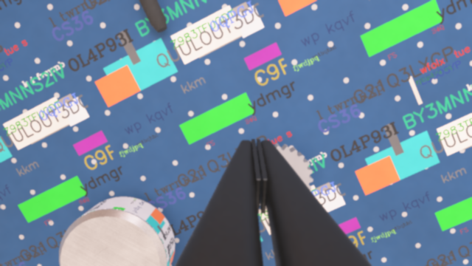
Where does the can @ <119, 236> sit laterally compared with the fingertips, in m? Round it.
It comes to 0.10 metres left.
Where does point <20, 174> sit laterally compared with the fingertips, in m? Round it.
It comes to 0.20 metres left.
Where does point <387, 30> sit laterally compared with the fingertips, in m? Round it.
It comes to 0.11 metres right.
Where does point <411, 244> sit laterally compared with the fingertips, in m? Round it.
It comes to 0.14 metres right.
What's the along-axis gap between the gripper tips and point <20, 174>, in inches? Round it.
About 3 inches along the axis.
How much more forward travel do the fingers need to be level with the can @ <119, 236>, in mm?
Roughly 40 millimetres.
